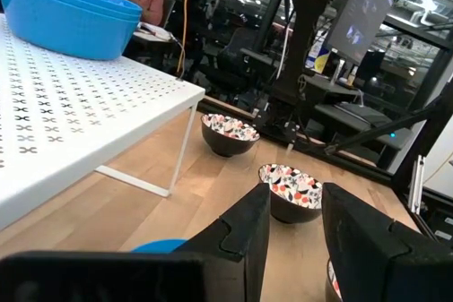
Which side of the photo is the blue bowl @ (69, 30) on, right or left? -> left
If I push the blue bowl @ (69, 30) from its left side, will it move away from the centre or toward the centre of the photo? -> toward the centre
